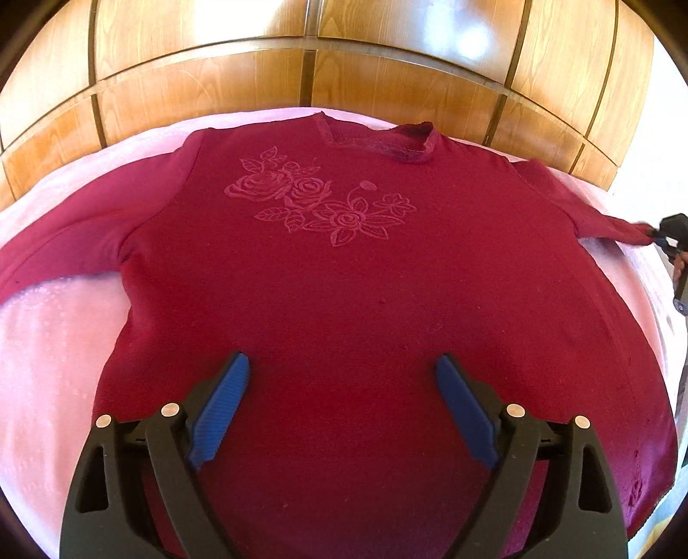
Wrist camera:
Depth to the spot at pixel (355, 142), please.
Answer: 238 millimetres
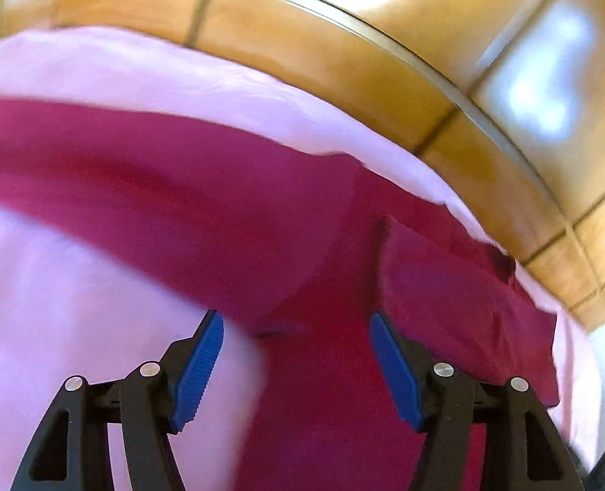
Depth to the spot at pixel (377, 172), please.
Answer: 301 millimetres
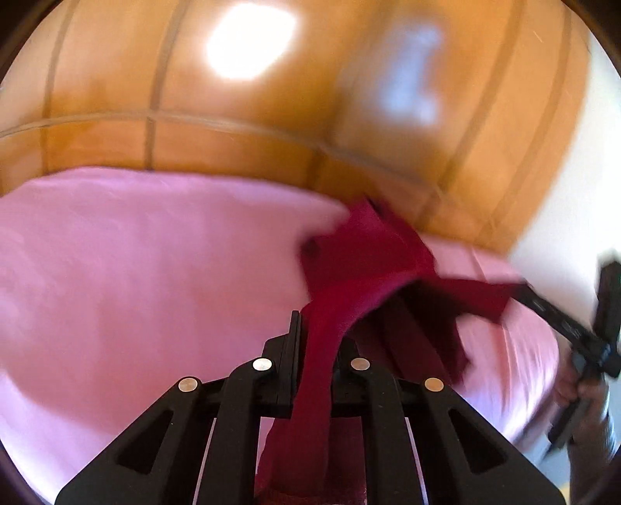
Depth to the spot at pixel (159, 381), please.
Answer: 173 millimetres
